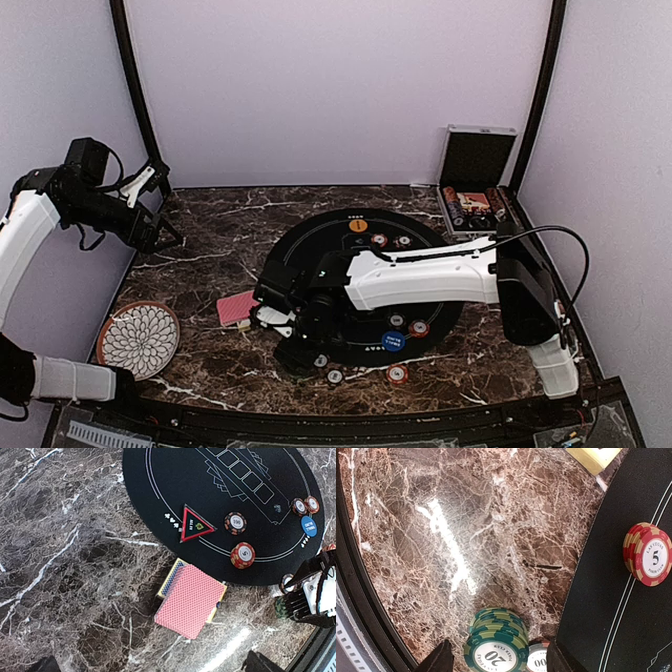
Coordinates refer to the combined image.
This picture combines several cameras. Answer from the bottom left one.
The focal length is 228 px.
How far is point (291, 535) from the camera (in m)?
0.398
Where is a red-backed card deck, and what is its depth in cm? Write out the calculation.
Pixel: (191, 600)
Edges: (176, 632), (205, 574)
Span in pixels = √((205 - 176)² + (632 - 574)²) = 65 px
Physical span ≈ 9.1 cm
Distance = focal length · physical span / span in pixels = 228 · 9.1 / 65 = 31.9 cm
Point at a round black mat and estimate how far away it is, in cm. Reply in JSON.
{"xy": [159, 462], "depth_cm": 41.5}
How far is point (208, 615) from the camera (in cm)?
30.2
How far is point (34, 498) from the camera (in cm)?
37.0
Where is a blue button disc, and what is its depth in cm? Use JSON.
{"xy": [309, 526], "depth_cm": 40.7}
